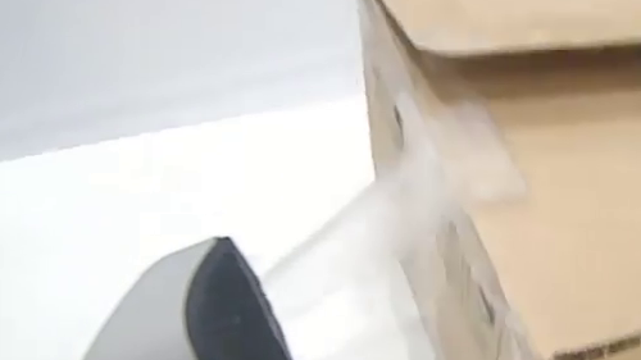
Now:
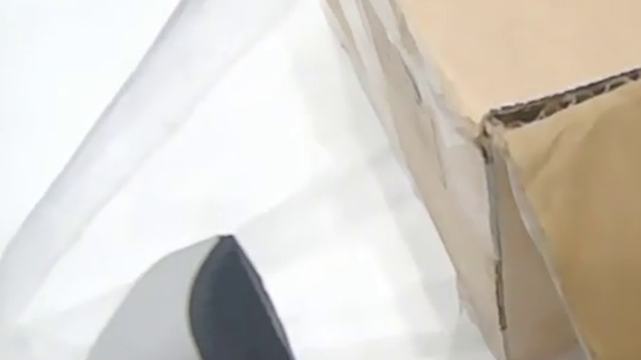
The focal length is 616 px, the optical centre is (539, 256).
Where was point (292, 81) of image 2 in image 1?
[342, 251]
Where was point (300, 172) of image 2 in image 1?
[341, 331]
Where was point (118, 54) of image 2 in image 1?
[194, 208]
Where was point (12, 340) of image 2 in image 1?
out of view
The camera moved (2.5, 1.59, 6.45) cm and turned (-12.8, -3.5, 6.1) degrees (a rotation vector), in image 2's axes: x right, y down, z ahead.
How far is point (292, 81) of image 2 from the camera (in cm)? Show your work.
Match in image 1: (342, 251)
Lens distortion: small
With the camera's turn undone = (342, 251) rotated by (12.8, 3.5, -6.1) degrees = (372, 132)
Shift in x = 372 − 292 = 80 px
Pixels from centre = 372 − 539 = -167 px
Depth = (focal length × move right − pixels from centre × move ahead) / shift = (616 × 2.5 − (-167) × 6.45) / 80 = (1540 − (-1077.15)) / 80 = 2617.15 / 80 = 32.7 cm
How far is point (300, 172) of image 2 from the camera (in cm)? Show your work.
Match in image 1: (341, 331)
Lens distortion: small
With the camera's turn undone = (341, 331) rotated by (12.8, 3.5, -6.1) degrees = (384, 211)
Shift in x = 384 − 300 = 84 px
Pixels from centre = 384 − 539 = -155 px
Depth = (focal length × move right − pixels from centre × move ahead) / shift = (616 × 2.5 − (-155) × 6.45) / 84 = (1540 − (-999.75)) / 84 = 2539.75 / 84 = 30.2 cm
